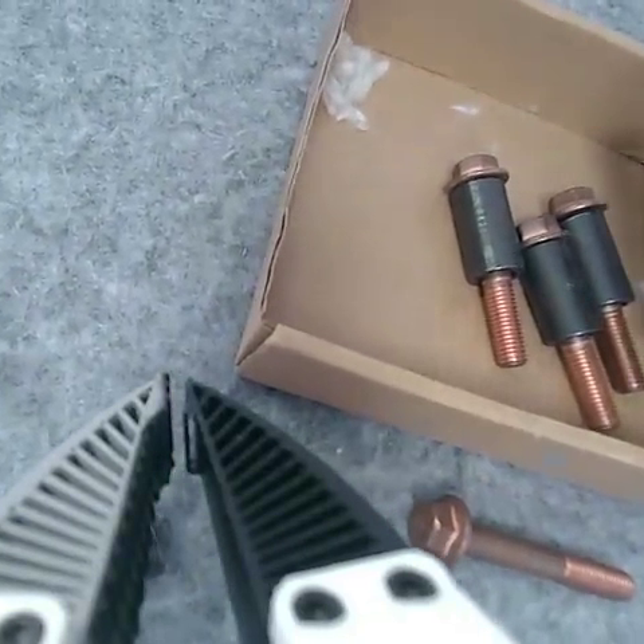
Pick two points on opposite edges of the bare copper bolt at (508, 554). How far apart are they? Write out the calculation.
Physical span ≈ 7.4 cm
Edge pixels: (409, 511), (605, 597)
Span in pixels = √((605 − 409)² + (597 − 511)²) = 214 px
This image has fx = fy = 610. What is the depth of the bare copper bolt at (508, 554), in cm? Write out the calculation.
Distance from the camera = focal length × physical span / span in pixels = 610 × 7.4 / 214 = 21.1 cm
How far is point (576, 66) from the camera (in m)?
0.240
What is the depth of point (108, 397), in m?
0.194
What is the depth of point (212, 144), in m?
0.226
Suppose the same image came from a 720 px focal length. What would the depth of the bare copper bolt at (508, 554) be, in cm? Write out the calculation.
Distance from the camera = focal length × physical span / span in pixels = 720 × 7.4 / 214 = 24.9 cm
